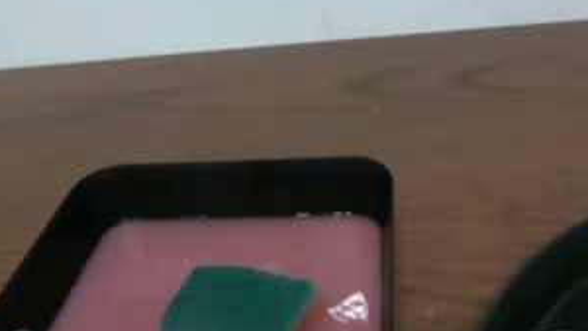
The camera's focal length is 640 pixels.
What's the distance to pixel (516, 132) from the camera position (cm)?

43.9 centimetres, roughly.

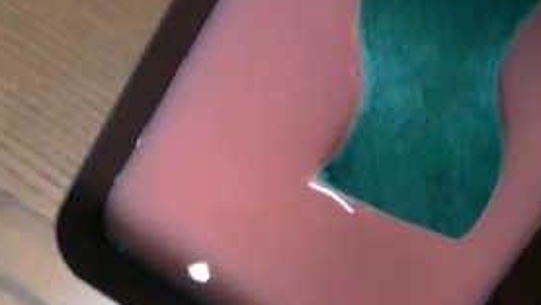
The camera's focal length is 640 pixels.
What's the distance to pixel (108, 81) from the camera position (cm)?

29.9 centimetres, roughly.

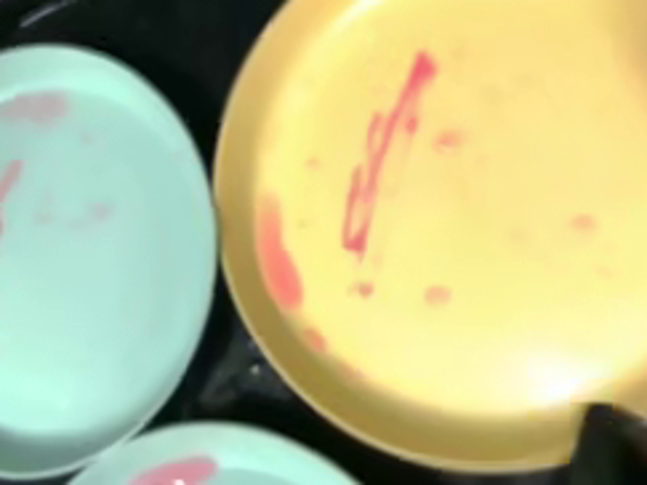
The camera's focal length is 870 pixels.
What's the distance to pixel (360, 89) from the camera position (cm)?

32.5 centimetres, roughly.

